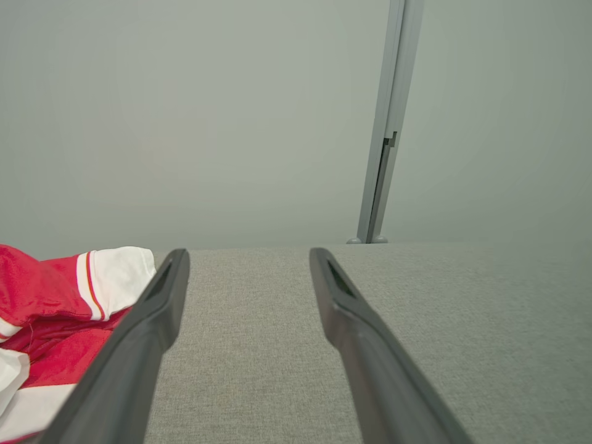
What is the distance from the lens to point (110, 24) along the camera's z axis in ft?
1.718

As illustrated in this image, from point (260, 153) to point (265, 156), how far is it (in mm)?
12

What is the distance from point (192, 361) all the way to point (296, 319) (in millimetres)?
109

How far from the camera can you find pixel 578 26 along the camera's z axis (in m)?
0.694

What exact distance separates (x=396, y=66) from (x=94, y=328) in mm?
716

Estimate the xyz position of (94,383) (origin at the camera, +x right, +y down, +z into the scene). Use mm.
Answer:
(-42, 33, 55)

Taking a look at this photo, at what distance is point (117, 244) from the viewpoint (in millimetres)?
684

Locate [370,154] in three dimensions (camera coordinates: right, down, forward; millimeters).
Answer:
(167, -154, 727)

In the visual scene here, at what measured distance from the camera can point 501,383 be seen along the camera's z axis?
9.83 inches

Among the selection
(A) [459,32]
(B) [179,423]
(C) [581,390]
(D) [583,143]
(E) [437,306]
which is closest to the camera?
(B) [179,423]

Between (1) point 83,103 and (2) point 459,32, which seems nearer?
(1) point 83,103

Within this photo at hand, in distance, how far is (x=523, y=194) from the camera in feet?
2.767

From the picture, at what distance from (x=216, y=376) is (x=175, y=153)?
528 millimetres

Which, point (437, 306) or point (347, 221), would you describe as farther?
point (347, 221)

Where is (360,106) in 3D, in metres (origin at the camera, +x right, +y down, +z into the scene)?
(0.136, -0.247, 0.681)

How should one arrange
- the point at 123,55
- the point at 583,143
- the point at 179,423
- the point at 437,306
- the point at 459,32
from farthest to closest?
1. the point at 583,143
2. the point at 459,32
3. the point at 123,55
4. the point at 437,306
5. the point at 179,423

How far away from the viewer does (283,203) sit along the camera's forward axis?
73.2 centimetres

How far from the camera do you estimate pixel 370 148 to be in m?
0.723

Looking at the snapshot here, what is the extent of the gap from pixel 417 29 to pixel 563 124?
0.442 metres

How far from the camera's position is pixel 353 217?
783 millimetres

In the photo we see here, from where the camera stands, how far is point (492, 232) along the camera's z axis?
87.6cm

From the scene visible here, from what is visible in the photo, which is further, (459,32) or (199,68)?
(459,32)

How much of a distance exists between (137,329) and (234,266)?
0.339 metres
